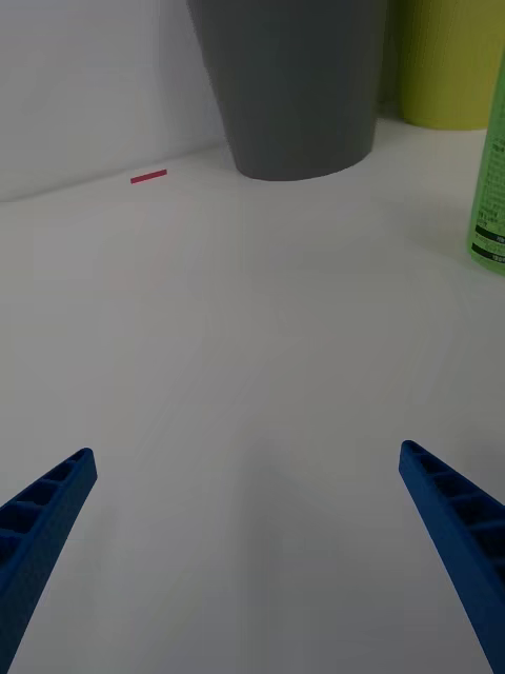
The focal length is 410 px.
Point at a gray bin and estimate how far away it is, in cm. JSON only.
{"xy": [289, 85], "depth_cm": 35.7}
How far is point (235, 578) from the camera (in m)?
0.16
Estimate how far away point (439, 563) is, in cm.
14.7
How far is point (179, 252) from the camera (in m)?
0.35
